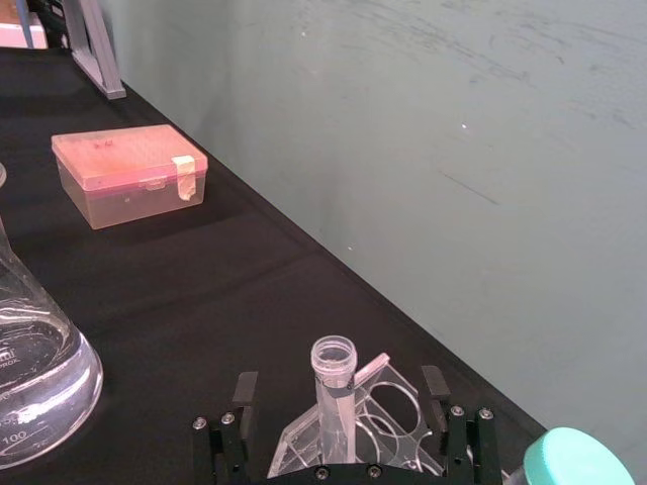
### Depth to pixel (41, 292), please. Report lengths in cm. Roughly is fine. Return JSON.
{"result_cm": 19}

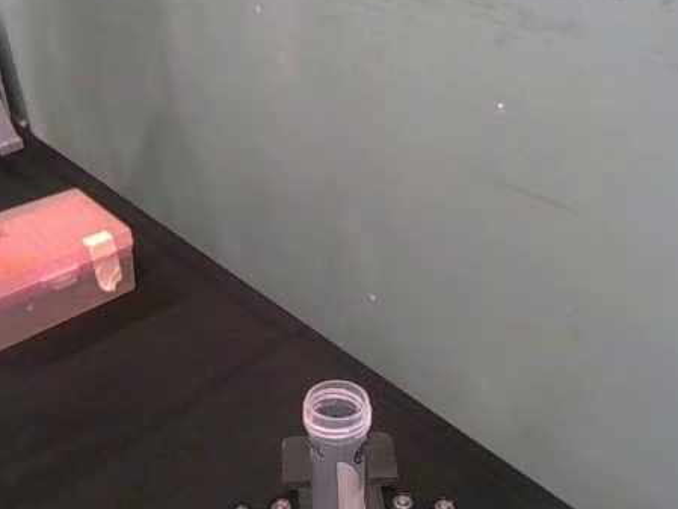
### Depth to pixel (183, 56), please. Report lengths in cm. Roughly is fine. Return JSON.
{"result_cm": 97}

